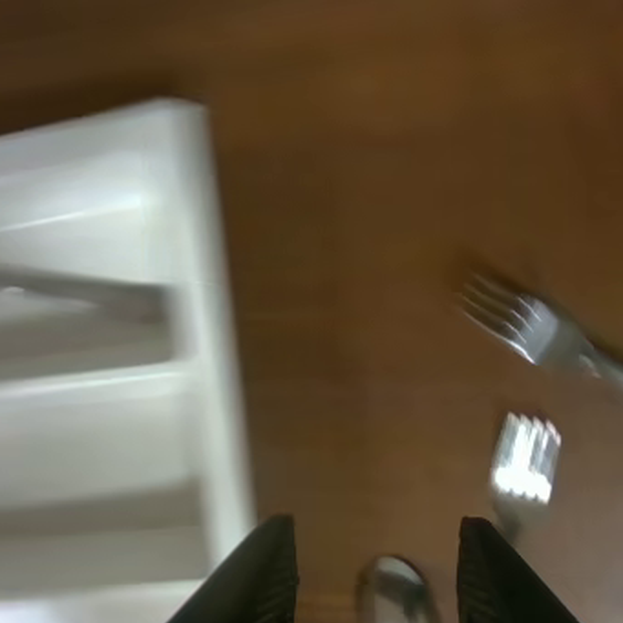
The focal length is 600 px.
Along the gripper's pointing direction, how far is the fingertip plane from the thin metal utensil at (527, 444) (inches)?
Roughly 7 inches ahead of the tips.
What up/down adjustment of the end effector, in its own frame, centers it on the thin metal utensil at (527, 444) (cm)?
Move the gripper 10 centimetres down.
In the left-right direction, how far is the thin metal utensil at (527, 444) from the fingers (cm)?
Something like 8 centimetres to the right.
